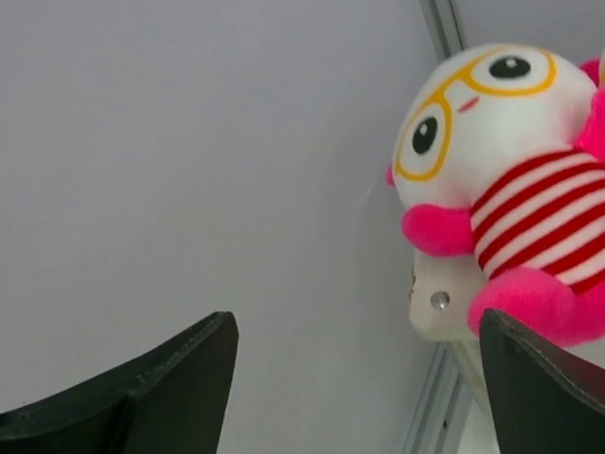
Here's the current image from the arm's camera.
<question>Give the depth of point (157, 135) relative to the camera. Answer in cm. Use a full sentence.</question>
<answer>The distance between the lens and point (157, 135) is 32.7 cm.</answer>
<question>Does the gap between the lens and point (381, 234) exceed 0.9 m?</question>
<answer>nope</answer>
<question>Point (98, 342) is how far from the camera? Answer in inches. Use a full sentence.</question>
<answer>Point (98, 342) lies at roughly 12.0 in from the camera.</answer>
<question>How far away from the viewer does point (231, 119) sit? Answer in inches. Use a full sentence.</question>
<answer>Point (231, 119) has a depth from the camera of 14.7 in.</answer>
